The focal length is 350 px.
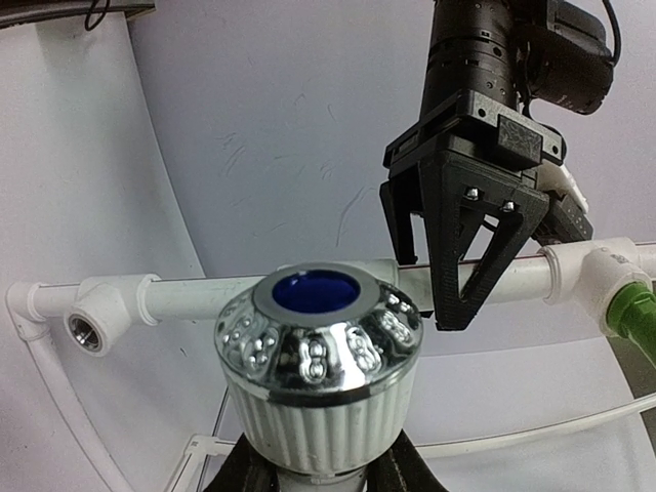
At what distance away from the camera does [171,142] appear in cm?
51.5

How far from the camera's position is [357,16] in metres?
0.395

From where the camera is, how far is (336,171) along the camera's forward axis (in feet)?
1.726

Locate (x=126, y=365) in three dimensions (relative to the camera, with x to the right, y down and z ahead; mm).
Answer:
(-251, 154, 394)

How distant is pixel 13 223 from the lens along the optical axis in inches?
9.48

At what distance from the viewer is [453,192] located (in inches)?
5.68

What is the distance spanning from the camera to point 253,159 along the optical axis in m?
0.526

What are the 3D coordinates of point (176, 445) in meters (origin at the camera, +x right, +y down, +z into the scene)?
(-0.230, 0.317, 0.472)

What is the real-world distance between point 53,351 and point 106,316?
0.503 feet

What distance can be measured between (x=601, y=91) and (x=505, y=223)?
11.3 cm

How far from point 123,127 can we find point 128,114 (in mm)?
24

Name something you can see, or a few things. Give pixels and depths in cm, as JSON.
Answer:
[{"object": "open threaded fitting", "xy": [86, 328], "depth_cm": 18.2}, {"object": "pipe", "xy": [215, 296], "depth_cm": 19.1}]

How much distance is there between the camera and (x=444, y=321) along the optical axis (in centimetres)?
15.9

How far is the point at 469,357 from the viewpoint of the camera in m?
0.726

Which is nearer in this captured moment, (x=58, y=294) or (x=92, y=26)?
(x=58, y=294)

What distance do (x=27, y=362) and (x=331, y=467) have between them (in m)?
0.338

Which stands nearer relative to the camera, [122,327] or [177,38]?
[122,327]

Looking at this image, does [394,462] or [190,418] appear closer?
[394,462]
